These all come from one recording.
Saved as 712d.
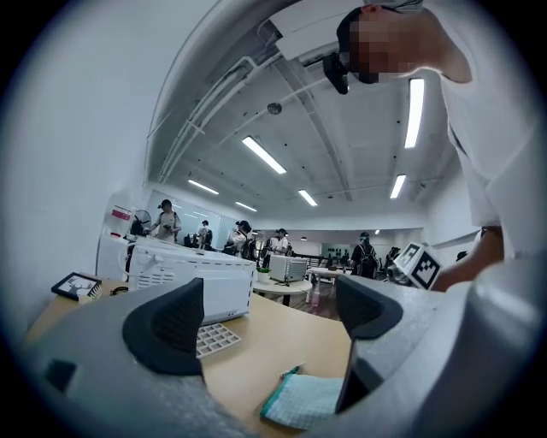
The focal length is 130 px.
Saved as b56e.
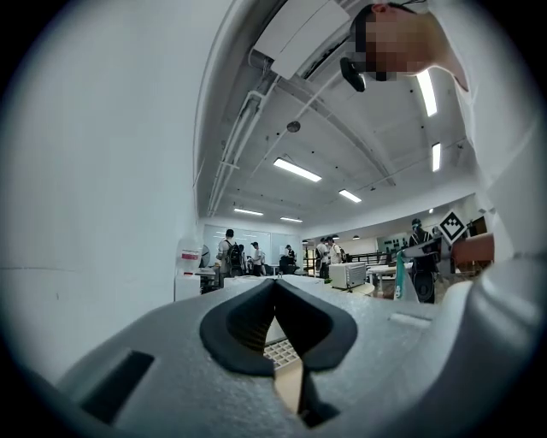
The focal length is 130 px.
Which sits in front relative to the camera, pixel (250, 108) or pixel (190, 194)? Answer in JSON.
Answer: {"result": "pixel (250, 108)"}
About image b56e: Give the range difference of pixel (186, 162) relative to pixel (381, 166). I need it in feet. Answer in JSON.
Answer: {"result_ft": -6.4}
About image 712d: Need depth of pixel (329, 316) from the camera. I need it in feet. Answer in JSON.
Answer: {"result_ft": 6.0}
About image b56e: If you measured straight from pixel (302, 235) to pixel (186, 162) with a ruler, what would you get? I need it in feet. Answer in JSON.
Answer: {"result_ft": 19.8}
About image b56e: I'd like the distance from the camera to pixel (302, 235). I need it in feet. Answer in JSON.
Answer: {"result_ft": 21.2}
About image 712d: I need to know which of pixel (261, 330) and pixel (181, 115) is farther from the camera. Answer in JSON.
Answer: {"result": "pixel (181, 115)"}
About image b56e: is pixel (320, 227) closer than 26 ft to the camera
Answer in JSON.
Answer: {"result": true}
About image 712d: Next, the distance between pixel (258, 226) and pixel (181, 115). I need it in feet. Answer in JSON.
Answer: {"result_ft": 17.3}
